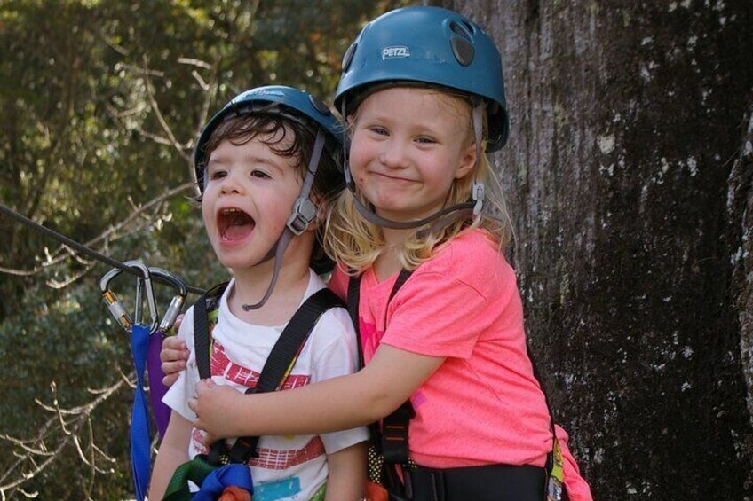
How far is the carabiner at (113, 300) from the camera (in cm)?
301.0
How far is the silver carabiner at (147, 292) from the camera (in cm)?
302.7
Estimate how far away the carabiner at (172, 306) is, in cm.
302.5
